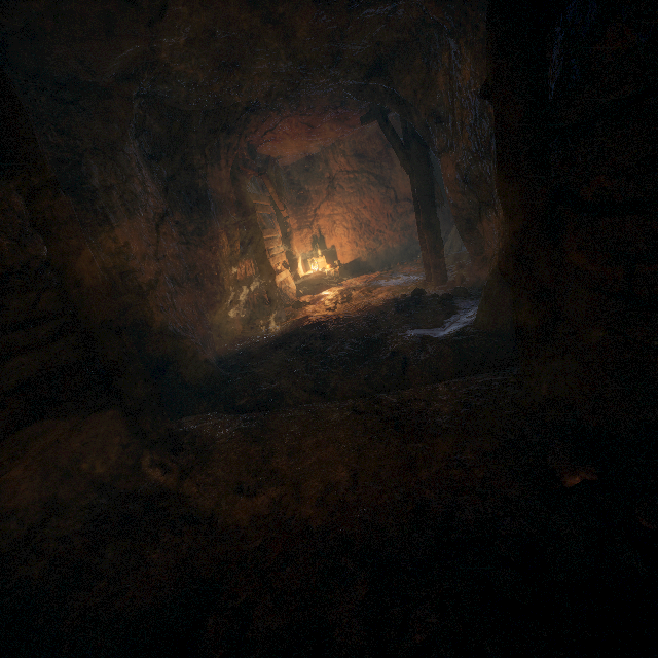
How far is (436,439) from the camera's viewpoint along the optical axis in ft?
9.33

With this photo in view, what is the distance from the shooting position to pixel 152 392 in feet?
12.2

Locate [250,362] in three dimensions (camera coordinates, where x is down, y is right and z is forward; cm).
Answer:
(61, -144, 600)

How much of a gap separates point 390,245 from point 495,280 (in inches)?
356

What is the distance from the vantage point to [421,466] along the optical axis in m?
2.61

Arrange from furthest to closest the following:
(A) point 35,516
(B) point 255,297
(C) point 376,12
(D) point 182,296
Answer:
(B) point 255,297 → (D) point 182,296 → (C) point 376,12 → (A) point 35,516

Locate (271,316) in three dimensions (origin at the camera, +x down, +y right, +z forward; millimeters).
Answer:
(-350, -1553, 8953)

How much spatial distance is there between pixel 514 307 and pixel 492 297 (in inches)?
52.4

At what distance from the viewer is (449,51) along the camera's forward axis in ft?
15.2

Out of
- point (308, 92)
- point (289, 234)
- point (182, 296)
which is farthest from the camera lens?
point (289, 234)

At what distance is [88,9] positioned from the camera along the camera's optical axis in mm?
3291

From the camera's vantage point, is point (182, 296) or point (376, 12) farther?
point (182, 296)

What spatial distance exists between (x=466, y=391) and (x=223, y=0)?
4.97 metres

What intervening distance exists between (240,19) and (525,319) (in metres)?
4.71

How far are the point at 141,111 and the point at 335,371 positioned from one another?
5064mm

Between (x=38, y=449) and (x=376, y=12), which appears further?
(x=376, y=12)

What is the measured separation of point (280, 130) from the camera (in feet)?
26.9

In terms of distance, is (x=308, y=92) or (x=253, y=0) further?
(x=308, y=92)

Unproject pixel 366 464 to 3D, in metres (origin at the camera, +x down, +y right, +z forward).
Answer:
(1.13, 0.31, 2.74)

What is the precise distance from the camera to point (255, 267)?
32.2 feet

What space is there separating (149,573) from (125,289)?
3.36m

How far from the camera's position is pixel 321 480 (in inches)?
105

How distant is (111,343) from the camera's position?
3363mm
